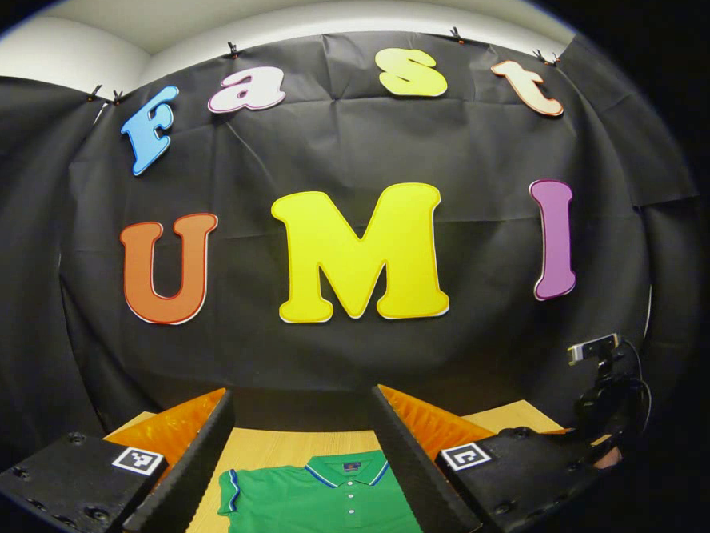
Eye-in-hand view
Where along the depth axis is the table at column 277, row 445, counting from the camera?
Answer:
About 431 mm
